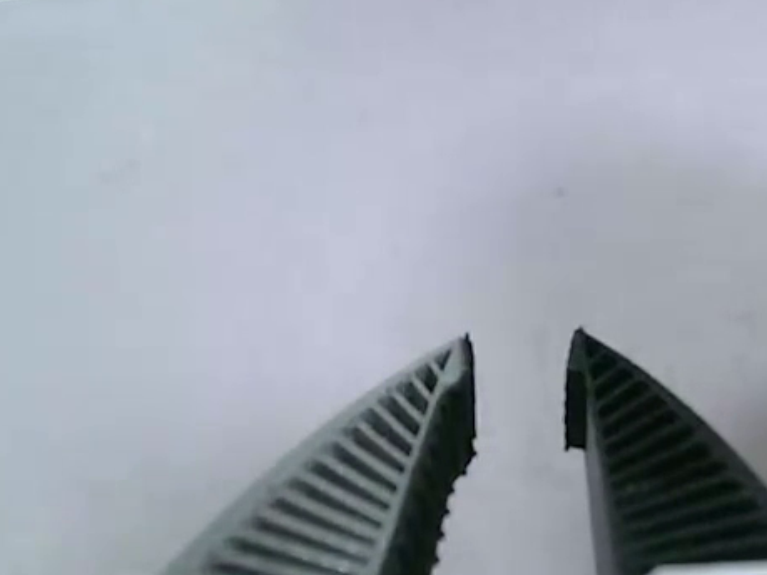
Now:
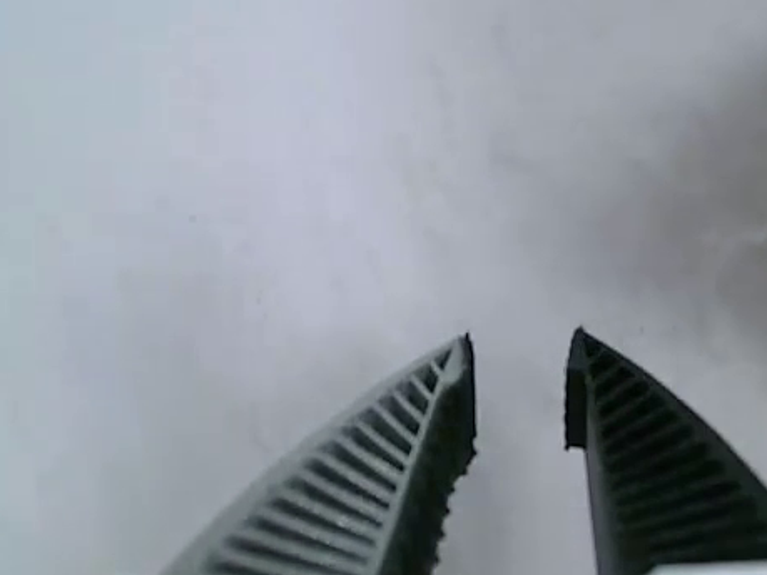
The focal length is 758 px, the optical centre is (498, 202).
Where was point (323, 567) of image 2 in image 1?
on the gripper
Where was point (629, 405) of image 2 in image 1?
on the gripper
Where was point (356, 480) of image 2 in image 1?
on the gripper
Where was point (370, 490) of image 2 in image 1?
on the gripper
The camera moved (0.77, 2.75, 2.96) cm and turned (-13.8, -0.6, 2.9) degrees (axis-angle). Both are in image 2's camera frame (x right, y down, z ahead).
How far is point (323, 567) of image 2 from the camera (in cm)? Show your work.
Match in image 1: it moves with the camera, so can't triangulate
Depth ≈ 8.0 cm
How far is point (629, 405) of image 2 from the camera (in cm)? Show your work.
Match in image 1: it moves with the camera, so can't triangulate
Depth ≈ 10.9 cm
